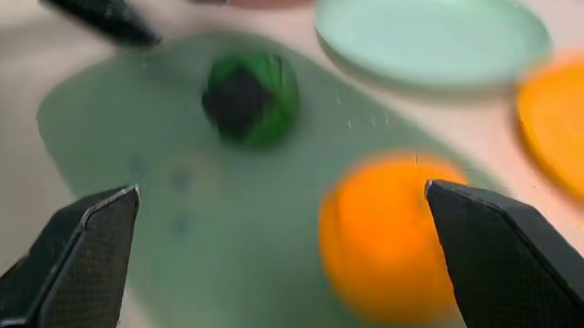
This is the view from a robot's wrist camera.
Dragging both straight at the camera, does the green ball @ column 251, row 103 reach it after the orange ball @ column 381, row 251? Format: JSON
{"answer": "yes"}
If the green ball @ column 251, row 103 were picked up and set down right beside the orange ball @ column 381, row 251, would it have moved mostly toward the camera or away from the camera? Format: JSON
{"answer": "toward the camera"}
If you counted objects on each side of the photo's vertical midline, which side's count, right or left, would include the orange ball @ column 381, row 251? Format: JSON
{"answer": "right"}
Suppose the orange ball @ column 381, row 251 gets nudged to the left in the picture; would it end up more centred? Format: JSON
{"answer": "yes"}
